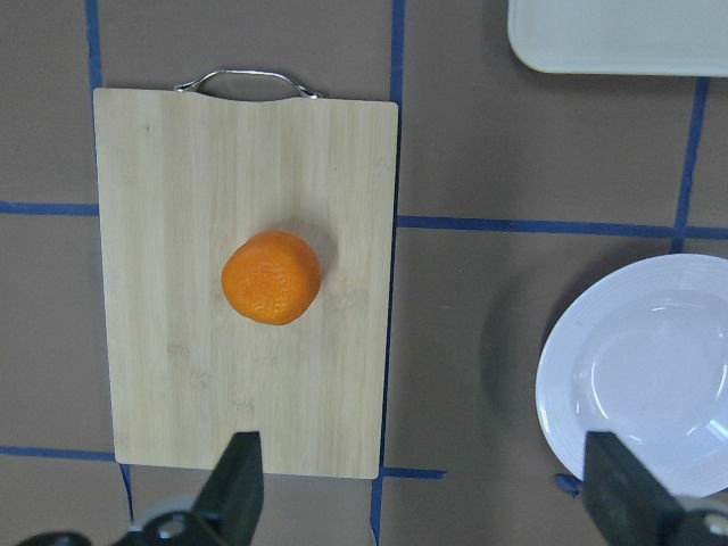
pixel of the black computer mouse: no black computer mouse in this image
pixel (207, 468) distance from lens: 487 mm
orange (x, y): (271, 279)
